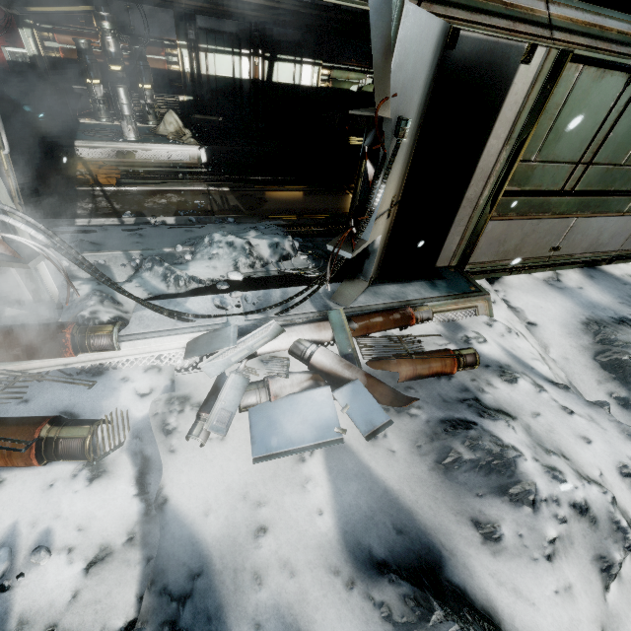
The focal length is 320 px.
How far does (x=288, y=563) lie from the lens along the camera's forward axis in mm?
2252

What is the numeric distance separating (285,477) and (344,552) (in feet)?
2.30

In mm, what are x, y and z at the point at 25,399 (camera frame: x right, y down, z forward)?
(-2540, 737, 2760)

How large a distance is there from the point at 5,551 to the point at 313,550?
1940 millimetres

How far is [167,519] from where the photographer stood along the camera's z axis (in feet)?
7.95

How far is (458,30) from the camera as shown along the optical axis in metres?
2.94

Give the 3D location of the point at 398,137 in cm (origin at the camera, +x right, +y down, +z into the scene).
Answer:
(70, -149, 263)

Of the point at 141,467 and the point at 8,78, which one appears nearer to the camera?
the point at 141,467

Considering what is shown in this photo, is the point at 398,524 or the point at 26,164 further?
the point at 26,164

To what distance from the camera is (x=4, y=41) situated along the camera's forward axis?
848 cm

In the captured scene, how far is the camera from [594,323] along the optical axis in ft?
15.5

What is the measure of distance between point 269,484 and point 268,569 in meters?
0.57

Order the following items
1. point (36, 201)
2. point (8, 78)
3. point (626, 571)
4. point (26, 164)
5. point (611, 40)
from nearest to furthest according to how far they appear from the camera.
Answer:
point (626, 571) → point (611, 40) → point (36, 201) → point (26, 164) → point (8, 78)

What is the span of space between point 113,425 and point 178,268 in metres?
2.00

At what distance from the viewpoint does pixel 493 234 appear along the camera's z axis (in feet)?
15.3

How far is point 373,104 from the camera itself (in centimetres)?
276

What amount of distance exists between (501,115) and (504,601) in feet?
15.0

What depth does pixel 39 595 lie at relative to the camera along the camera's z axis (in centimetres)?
186

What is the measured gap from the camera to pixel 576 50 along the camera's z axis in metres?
3.26

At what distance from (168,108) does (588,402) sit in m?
11.6

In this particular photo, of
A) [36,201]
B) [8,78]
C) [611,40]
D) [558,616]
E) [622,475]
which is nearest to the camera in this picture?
[558,616]

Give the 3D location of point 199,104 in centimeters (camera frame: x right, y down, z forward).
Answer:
(-344, -628, 938)
